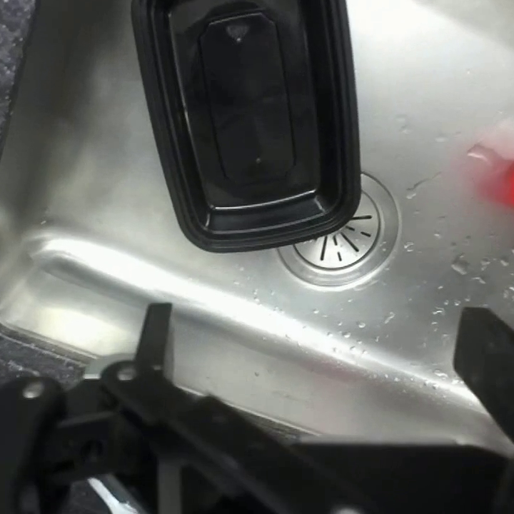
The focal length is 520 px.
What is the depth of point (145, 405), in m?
0.103
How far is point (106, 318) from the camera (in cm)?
43.3
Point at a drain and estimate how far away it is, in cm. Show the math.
Pixel: (338, 259)
Edges: (305, 280), (394, 201)
Size in the image = √((394 - 305)² + (280 - 201)²) = 119 px
True size ≈ 10.9 cm
Distance = focal length × true size / size in the image = 520 × 10.9 / 119 = 47.6 cm
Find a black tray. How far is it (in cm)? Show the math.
Pixel: (245, 61)
Edges: (153, 128), (355, 111)
Size in the image = √((355 - 153)² + (128 - 111)²) = 203 px
True size ≈ 15.2 cm
Distance = focal length × true size / size in the image = 520 × 15.2 / 203 = 38.9 cm
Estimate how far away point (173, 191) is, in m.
0.413
